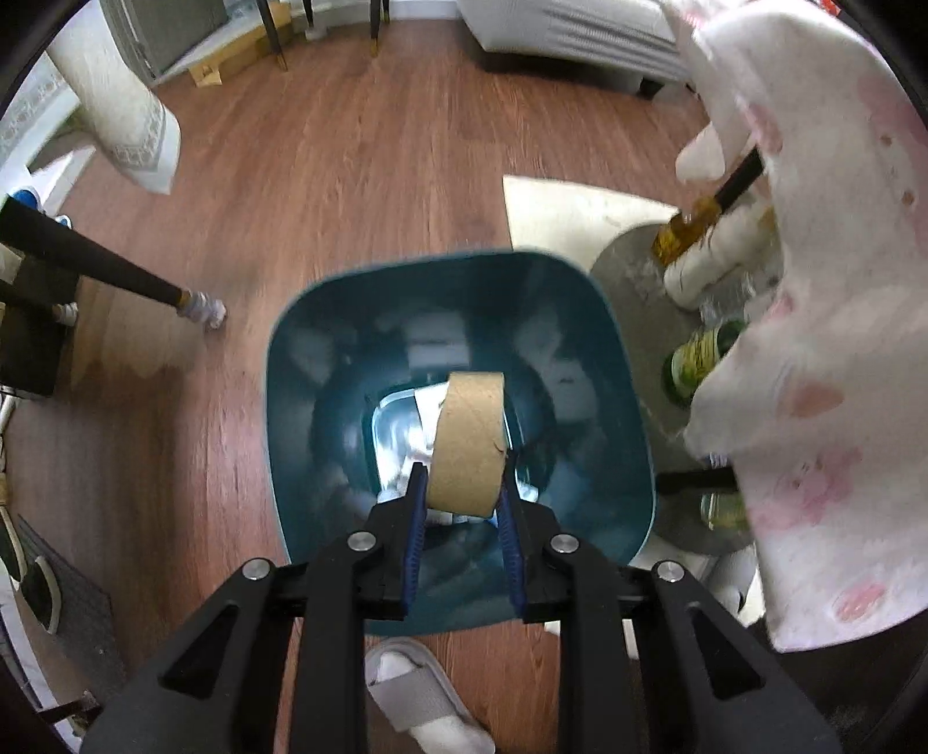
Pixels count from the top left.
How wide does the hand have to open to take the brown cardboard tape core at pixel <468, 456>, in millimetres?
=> approx. 22 mm
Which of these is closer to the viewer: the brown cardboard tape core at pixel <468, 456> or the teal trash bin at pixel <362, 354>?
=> the brown cardboard tape core
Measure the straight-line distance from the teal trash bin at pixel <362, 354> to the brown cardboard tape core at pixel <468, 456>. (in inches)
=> approx. 10.0 in
